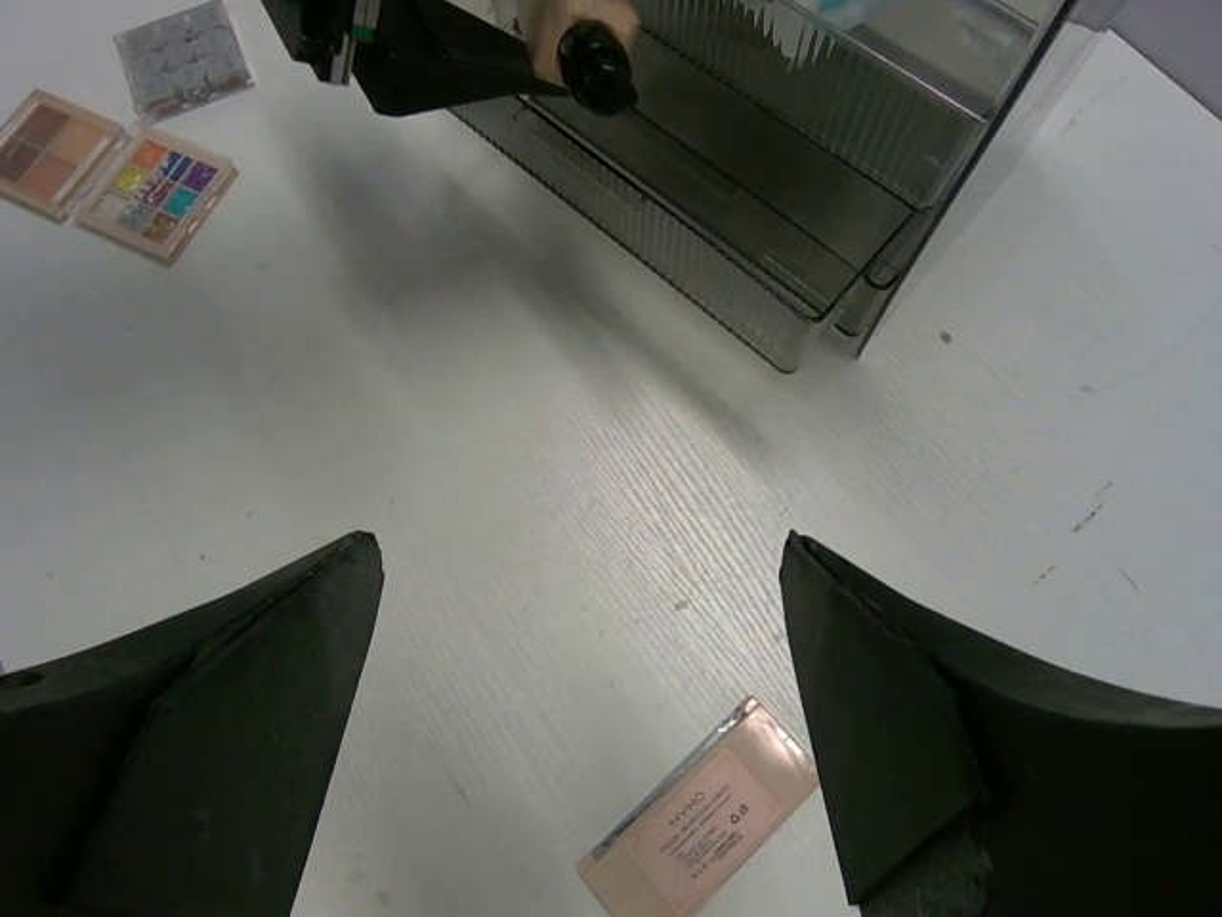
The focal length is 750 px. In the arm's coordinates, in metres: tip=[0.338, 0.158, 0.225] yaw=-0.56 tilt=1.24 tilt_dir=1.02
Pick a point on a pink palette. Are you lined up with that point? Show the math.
Pink palette: at (701, 837)
Going straight down, the gripper lands at: (608, 661)
Gap right in the image ~ 0.040 m
Gap up in the image ~ -0.074 m
Image right, in the arm's axes = (cos(yaw), sin(yaw)) = (cos(-0.56), sin(-0.56)) = (0.847, -0.531)
Image up, in the arm's axes = (-sin(yaw), cos(yaw)) = (0.531, 0.847)
Move = gap right * image right + gap up * image up = 0.040 * (0.847, -0.531) + (-0.074) * (0.531, 0.847) = (-0.005, -0.084) m
Goal = tip + move = (0.338, 0.158) + (-0.005, -0.084) = (0.333, 0.074) m
Length of the move = sqrt((-0.005)**2 + (-0.084)**2) = 0.084 m
Lined up (within 0.02 m)? 0.084 >= 0.02, so no
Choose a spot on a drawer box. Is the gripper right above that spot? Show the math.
Drawer box: at (764, 172)
Going straight down, the gripper lands at: (608, 661)
Gap right in the image ~ 0.074 m
Gap up in the image ~ 0.220 m
Image right, in the arm's axes = (cos(yaw), sin(yaw)) = (cos(-0.56), sin(-0.56)) = (0.847, -0.531)
Image up, in the arm's axes = (-sin(yaw), cos(yaw)) = (0.531, 0.847)
Move = gap right * image right + gap up * image up = 0.074 * (0.847, -0.531) + 0.220 * (0.531, 0.847) = (0.179, 0.147) m
Goal = tip + move = (0.338, 0.158) + (0.179, 0.147) = (0.517, 0.305) m
Length of the move = sqrt(0.179**2 + 0.147**2) = 0.232 m
Lined up (within 0.02 m)? 0.232 >= 0.02, so no
